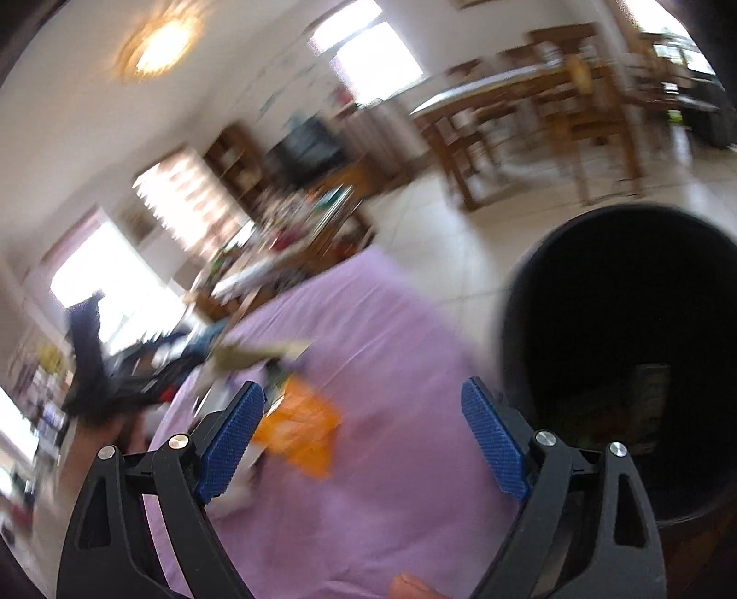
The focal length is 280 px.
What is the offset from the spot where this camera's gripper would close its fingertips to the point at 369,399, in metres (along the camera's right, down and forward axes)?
(0.004, 0.039, 0.104)

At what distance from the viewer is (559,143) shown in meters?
1.451

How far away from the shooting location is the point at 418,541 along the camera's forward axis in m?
0.126

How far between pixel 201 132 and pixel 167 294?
3002 millimetres

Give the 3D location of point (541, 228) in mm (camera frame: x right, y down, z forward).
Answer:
(1025, -470, 1354)

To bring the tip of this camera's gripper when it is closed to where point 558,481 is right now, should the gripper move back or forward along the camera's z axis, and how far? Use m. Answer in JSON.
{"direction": "back", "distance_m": 0.080}

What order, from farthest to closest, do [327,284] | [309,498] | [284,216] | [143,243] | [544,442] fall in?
[143,243], [284,216], [327,284], [309,498], [544,442]

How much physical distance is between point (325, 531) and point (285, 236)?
215.0 centimetres

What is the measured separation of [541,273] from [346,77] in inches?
147.60

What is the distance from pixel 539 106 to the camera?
189.4cm

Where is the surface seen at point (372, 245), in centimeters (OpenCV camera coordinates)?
(7.8, -55.3, 239.1)

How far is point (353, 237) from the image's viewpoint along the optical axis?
246.1 centimetres

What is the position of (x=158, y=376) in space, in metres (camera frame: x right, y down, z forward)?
(-0.221, 0.071, 0.243)

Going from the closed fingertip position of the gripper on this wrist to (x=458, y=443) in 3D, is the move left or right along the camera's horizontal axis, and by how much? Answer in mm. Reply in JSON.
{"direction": "right", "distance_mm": 61}

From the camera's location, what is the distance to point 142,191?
3.062 meters

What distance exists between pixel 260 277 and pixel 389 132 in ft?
7.858

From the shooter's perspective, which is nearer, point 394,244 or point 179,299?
point 394,244

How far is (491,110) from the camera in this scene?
6.644 feet

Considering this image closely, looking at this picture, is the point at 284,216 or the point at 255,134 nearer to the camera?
the point at 284,216

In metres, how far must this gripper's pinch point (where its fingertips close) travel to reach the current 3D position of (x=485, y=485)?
0.096

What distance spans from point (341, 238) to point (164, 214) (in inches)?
124.54

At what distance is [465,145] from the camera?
1810 millimetres

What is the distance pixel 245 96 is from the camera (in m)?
3.131

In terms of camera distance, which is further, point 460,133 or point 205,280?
point 205,280

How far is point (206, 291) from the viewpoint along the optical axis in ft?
10.115

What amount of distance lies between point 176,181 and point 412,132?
3693 millimetres

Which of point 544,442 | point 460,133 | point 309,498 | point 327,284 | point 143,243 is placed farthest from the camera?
point 143,243
